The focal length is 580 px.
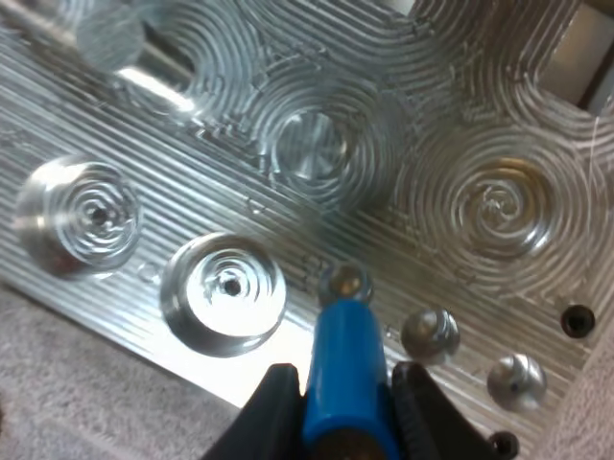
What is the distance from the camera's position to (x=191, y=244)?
0.188 m

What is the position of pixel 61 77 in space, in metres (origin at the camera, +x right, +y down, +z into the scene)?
(-0.079, -0.051, 0.185)

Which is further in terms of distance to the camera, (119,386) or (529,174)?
(119,386)

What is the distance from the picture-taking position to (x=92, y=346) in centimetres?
25.1

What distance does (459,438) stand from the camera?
0.076 m

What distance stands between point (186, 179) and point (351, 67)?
62mm

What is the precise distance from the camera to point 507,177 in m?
0.182

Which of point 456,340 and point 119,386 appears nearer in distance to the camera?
point 456,340

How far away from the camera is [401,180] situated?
183 millimetres

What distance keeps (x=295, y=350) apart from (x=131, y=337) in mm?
53

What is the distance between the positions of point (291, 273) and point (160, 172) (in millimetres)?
53

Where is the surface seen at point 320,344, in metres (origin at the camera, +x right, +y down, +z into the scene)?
(0.001, 0.023, 0.128)

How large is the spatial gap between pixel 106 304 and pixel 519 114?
14.4cm

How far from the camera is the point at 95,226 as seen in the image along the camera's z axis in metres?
0.190

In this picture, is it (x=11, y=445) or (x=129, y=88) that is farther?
(x=11, y=445)

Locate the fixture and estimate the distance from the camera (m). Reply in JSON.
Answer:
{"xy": [250, 205], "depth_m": 0.186}

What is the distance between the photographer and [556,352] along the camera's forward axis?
18.5cm

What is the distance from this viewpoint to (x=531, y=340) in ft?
0.608
